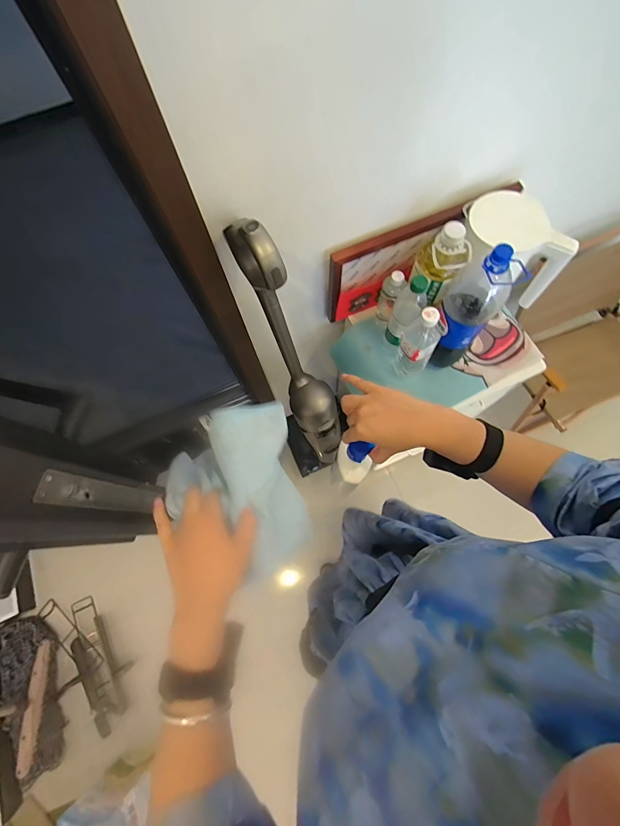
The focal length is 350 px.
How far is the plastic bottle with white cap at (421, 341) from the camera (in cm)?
73.5
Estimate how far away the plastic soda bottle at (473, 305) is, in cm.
68.8
